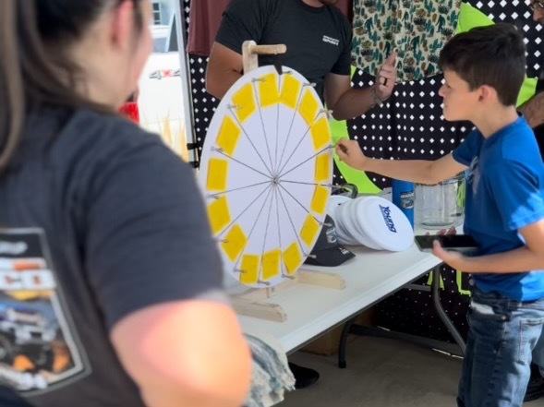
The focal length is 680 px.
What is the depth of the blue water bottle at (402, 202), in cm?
223.6
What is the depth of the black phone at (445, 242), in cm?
161.2
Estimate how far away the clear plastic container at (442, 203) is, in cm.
237.9
